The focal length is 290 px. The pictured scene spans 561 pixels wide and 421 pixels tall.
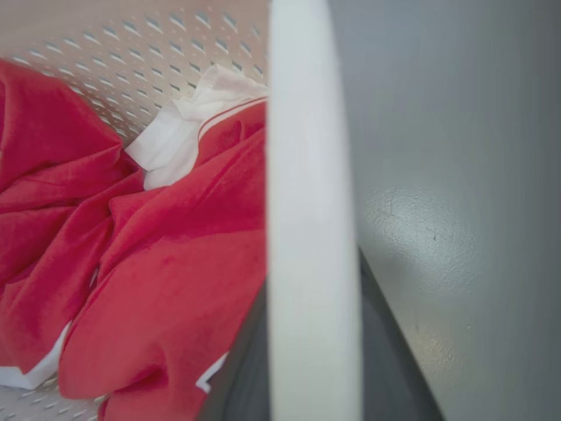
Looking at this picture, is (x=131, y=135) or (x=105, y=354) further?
(x=131, y=135)

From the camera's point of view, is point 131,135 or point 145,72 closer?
point 145,72

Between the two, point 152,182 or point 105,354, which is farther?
point 152,182

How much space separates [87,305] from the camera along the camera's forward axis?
0.18 metres

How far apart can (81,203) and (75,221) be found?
0.01m

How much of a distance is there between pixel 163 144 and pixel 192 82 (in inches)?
1.99

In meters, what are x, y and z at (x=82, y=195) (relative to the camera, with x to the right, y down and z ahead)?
(-0.123, -0.010, 0.188)

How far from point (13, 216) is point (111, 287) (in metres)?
0.07

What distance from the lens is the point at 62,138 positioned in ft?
0.57

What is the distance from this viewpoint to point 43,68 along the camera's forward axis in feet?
0.52

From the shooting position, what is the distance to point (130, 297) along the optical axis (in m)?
0.17

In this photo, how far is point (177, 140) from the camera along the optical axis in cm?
19.8

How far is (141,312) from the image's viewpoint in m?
0.16

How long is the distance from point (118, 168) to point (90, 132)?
1.09 inches

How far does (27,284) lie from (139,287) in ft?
0.21

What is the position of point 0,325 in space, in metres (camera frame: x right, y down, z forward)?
(-0.159, 0.066, 0.169)

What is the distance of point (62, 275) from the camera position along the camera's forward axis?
18.1 cm

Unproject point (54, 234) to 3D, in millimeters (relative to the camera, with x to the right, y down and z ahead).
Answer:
(-136, 14, 182)

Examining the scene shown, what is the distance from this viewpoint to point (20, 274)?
0.17 metres

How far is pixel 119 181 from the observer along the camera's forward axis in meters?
0.20
